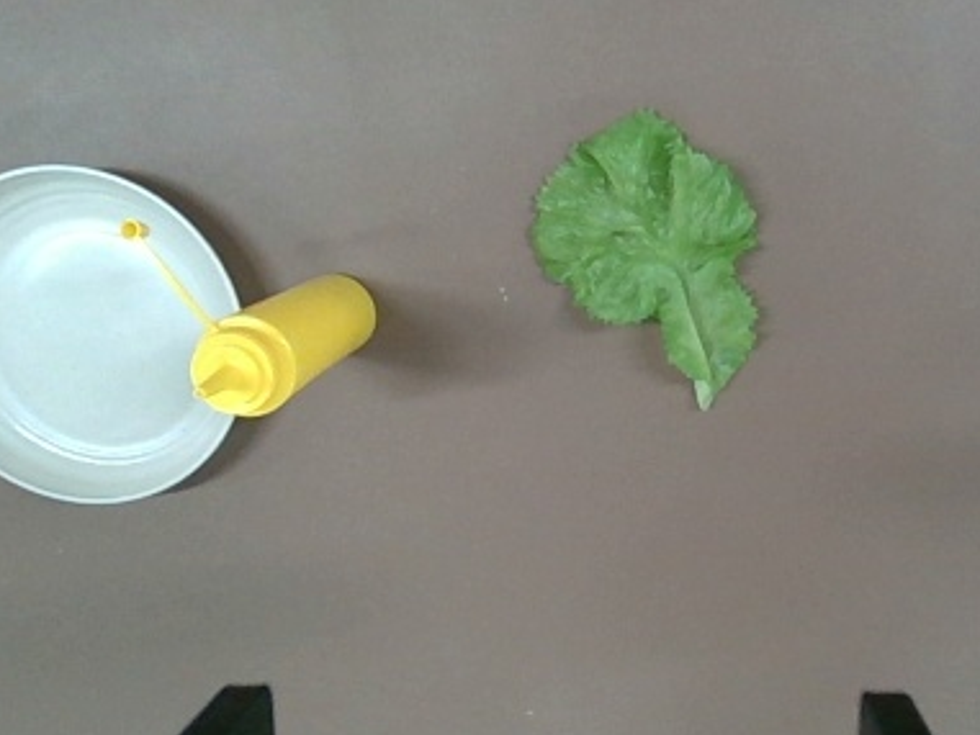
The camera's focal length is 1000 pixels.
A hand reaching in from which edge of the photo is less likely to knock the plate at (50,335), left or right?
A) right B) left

A

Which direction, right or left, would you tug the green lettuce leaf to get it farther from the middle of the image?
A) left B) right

B

